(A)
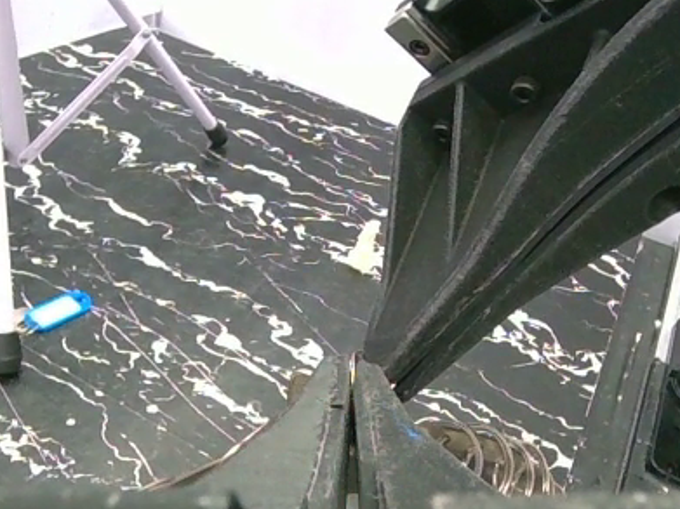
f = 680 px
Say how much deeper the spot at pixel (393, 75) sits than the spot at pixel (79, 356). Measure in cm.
It's 38.1 centimeters deeper.
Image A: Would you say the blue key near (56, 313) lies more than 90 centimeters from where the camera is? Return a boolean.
false
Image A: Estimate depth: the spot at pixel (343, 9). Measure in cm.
Depth: 83.5 centimeters.
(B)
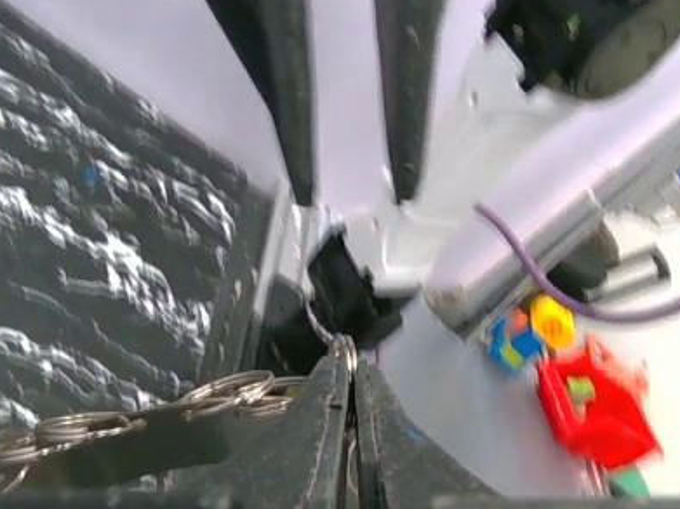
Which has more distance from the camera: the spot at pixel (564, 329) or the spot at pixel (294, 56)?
The spot at pixel (564, 329) sits farther back.
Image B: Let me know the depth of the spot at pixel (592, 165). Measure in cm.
Somewhere near 82.0 centimeters.
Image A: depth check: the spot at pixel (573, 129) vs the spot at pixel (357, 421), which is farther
The spot at pixel (573, 129) is more distant.
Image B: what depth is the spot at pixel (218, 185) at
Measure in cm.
I'd say 74.1 centimeters.
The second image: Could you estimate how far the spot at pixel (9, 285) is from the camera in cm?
Estimated at 46.7 centimeters.
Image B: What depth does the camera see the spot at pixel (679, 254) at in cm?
Depth: 222.4 centimeters.
